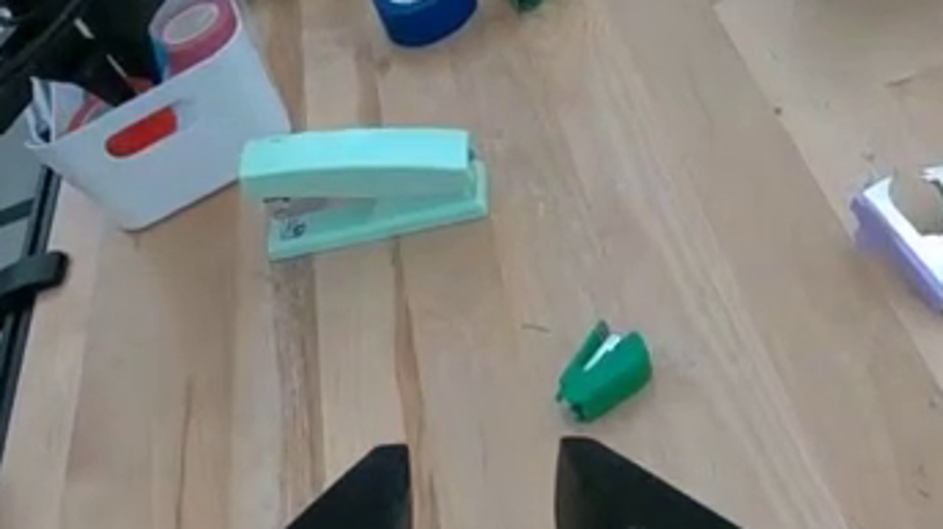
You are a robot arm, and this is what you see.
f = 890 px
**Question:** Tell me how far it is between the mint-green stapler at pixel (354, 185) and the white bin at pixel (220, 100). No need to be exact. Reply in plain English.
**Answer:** It comes to 110 millimetres.

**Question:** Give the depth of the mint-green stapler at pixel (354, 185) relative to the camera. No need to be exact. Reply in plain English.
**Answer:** The camera is 426 millimetres from the mint-green stapler at pixel (354, 185).

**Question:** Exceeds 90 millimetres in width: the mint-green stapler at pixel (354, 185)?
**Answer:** No.

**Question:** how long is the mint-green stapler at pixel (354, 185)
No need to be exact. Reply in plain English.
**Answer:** Best guess, 107 millimetres.

